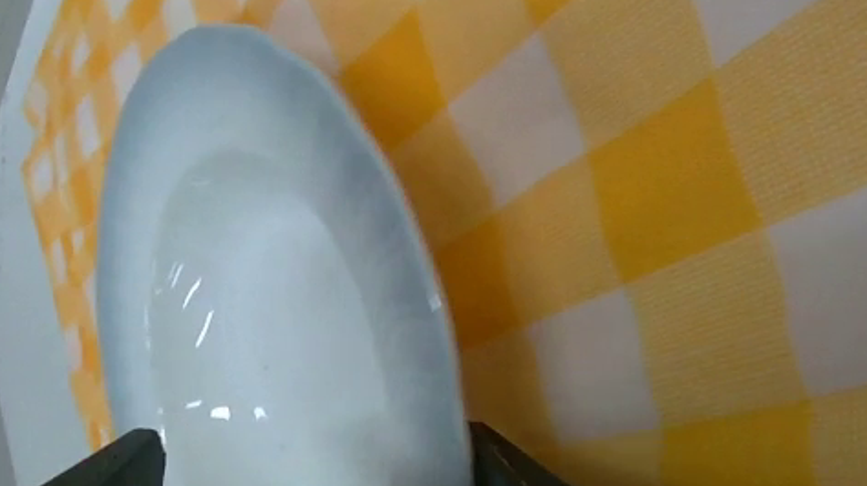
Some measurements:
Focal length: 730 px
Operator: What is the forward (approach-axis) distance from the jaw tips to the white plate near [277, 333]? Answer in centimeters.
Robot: around 5.5 cm
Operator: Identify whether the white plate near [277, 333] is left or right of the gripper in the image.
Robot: left
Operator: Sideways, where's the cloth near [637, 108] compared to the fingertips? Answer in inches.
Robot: 2.2 in to the right
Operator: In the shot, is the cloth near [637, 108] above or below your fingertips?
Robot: above
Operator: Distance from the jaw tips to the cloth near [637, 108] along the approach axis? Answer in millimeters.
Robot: around 26 mm
